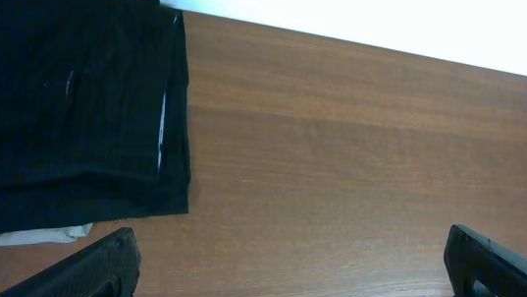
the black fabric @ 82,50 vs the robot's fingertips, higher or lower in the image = higher
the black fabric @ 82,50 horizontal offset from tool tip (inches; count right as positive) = -9.9
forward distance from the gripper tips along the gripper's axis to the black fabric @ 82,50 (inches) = 12.0
